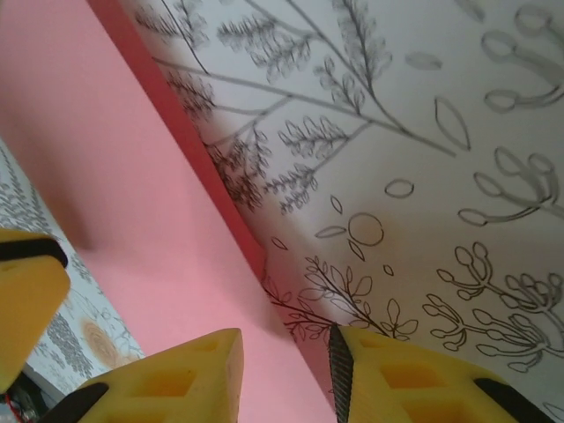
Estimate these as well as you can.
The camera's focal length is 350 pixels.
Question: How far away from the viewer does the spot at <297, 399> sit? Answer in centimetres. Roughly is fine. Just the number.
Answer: 12

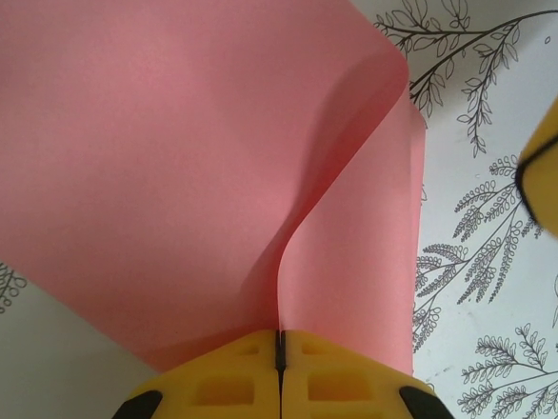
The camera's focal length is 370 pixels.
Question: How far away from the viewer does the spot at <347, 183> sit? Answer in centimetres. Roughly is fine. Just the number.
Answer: 10

